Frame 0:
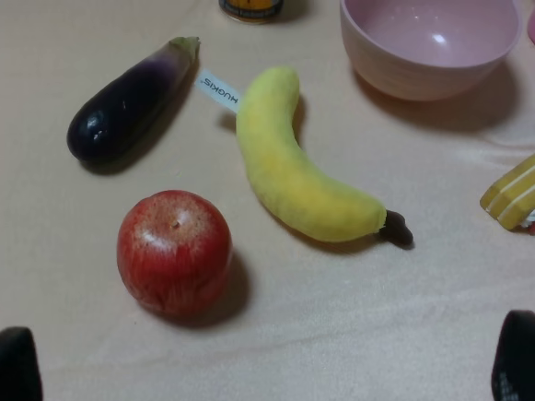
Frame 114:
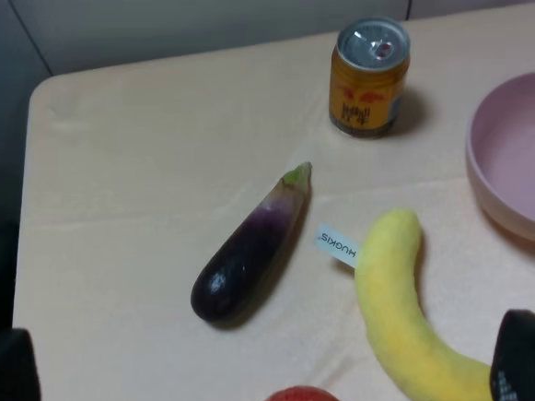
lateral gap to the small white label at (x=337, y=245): 67 millimeters to the right
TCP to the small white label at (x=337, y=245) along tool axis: 272 millimeters
